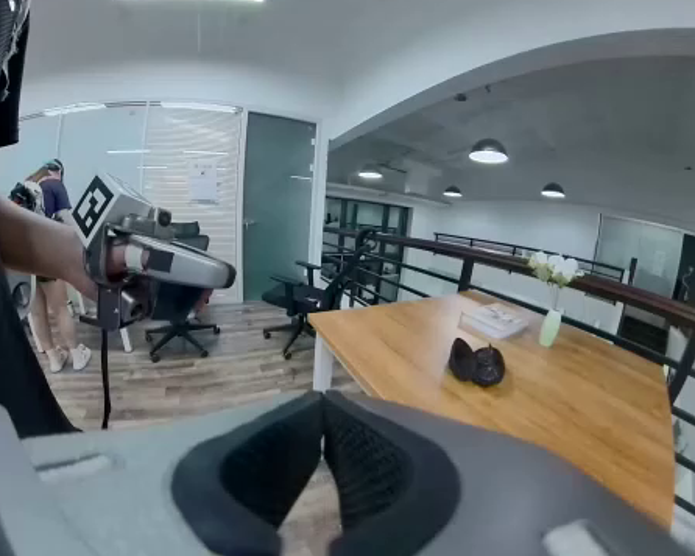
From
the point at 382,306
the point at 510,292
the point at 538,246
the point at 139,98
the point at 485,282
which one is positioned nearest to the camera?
the point at 382,306

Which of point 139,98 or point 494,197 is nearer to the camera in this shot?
point 139,98

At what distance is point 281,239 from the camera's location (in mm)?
2909

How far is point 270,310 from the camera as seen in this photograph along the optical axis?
2.652 m

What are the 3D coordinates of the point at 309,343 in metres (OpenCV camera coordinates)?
(-0.338, 0.592, 2.056)

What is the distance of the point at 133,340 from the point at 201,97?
104.57 inches

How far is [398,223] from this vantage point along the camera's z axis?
23.269 ft

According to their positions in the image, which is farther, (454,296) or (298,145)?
(298,145)

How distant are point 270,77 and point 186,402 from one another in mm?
3429

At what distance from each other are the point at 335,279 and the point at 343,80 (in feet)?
9.360

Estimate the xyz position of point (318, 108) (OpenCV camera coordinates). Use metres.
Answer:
(-0.341, -2.241, 2.674)

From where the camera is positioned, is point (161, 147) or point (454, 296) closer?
point (454, 296)

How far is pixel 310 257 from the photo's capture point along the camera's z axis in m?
3.157

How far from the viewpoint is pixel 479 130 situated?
414.7 cm

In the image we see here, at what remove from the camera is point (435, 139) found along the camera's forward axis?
491.1 cm

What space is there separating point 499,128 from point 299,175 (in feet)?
13.775

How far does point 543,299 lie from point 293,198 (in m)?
5.750

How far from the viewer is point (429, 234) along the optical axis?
7.463 m

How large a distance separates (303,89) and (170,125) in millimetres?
1682

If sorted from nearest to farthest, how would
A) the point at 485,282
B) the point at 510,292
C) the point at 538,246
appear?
the point at 538,246
the point at 510,292
the point at 485,282

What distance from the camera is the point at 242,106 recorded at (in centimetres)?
220.1

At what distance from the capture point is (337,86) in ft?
8.811

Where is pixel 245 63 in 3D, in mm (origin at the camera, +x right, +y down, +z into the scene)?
(-1154, -2571, 2033)
